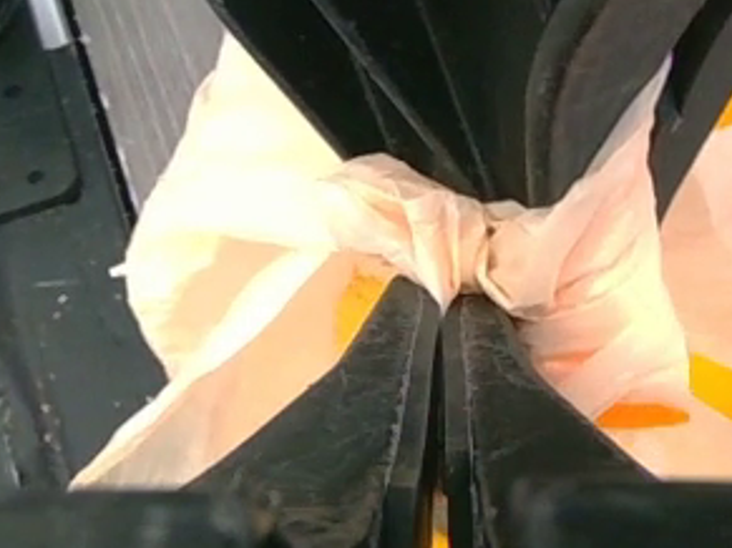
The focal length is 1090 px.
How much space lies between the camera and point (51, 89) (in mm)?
436

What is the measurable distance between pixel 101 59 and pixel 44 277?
0.097 meters

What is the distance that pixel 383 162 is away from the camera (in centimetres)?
14.1

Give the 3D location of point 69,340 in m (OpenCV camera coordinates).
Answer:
(-0.106, 0.023, 0.405)

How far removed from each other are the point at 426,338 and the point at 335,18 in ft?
0.122

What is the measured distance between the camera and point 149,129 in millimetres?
439

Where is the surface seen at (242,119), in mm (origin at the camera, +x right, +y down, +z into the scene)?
(-19, -25, 176)

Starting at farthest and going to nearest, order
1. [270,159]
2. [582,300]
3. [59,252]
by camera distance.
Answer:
[59,252] → [270,159] → [582,300]

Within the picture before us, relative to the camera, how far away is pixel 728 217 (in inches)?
6.71

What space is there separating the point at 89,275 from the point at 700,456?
314 mm

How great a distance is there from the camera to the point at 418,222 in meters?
0.134

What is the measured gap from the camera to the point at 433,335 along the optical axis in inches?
4.86

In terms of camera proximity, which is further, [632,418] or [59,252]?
[59,252]

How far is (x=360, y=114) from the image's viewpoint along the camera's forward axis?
142 mm

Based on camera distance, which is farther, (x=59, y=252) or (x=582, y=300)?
(x=59, y=252)

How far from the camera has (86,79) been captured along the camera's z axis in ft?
1.470

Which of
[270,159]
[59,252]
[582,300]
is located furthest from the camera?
[59,252]

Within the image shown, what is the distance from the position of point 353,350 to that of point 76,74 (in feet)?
1.171

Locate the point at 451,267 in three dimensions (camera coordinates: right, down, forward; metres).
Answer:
(0.011, -0.001, 0.133)

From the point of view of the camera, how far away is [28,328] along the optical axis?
407mm

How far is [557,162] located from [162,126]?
0.345 m

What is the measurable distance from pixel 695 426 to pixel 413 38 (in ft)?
0.201
